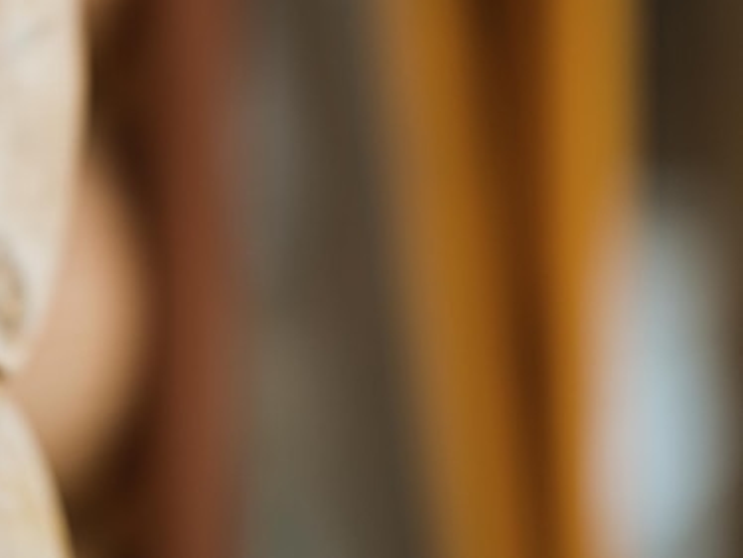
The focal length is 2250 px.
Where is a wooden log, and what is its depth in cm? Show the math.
Location: (92, 336)
Edges: (72, 503), (108, 153)
Apparent size = sqrt((108 - 72)^2 + (503 - 153)^2) = 352 px
Actual size ≈ 19.4 cm
Distance = focal length * actual size / apparent size = 2250 * 19.4 / 352 = 124.0 cm
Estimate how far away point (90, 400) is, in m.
1.24
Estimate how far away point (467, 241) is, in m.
1.68
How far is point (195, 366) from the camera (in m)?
1.28
